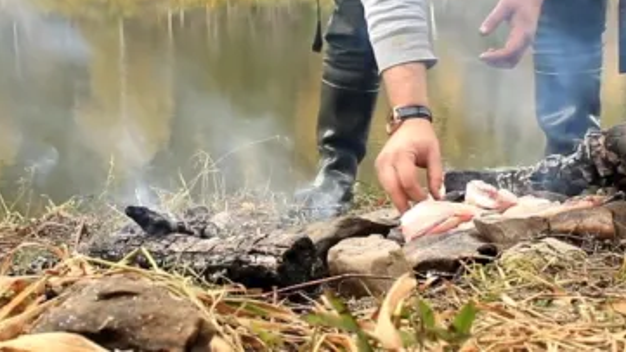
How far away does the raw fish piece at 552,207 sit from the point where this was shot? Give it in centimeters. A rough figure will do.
290 centimeters
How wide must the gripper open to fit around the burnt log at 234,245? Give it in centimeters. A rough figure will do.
11 centimeters
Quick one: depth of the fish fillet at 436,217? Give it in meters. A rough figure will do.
2.84 meters
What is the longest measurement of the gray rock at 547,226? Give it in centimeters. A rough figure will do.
24 centimeters
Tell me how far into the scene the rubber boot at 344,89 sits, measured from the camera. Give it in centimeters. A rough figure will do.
382 centimeters
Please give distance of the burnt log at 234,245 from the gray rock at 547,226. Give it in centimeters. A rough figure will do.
56 centimeters
